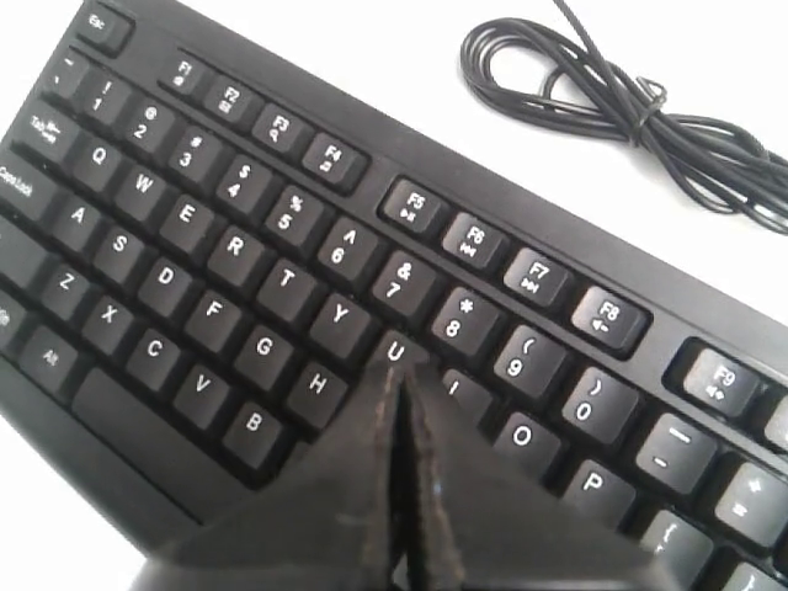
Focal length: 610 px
Prompt: How far the fingers are from the keyboard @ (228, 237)? Answer in a sentence.
Response: The fingertips are 8.8 cm from the keyboard.

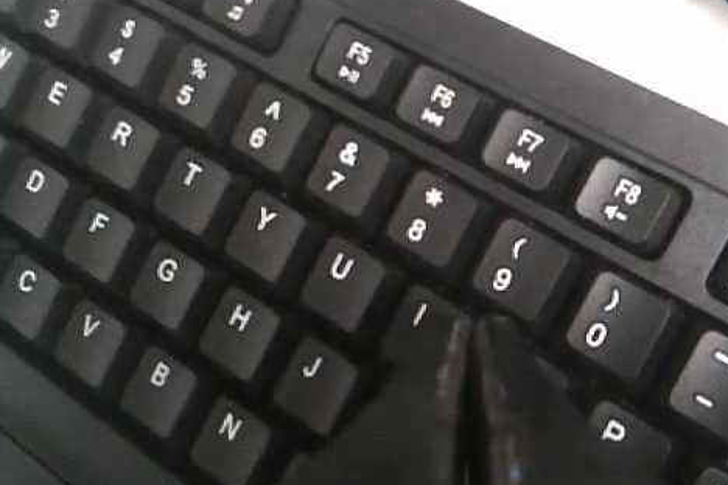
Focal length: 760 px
Prompt: How far the fingers are from the keyboard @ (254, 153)? Answer in a sentence.
Response: The fingertips are 6.8 cm from the keyboard.

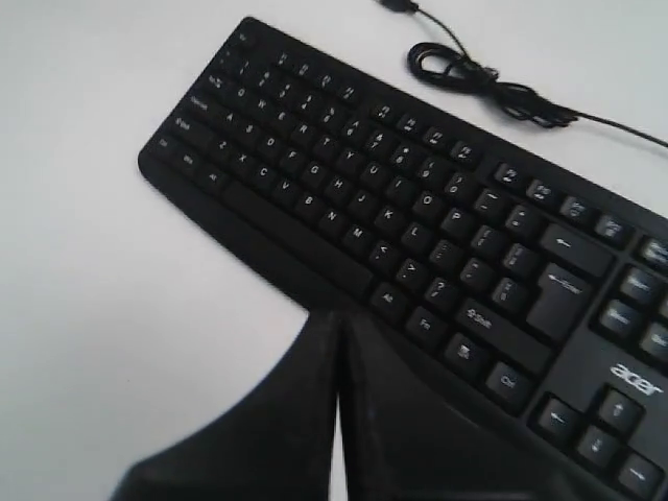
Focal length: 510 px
Prompt: How far the fingers are from the keyboard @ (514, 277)? Answer in a sentence.
Response: The fingertips are 17.8 cm from the keyboard.

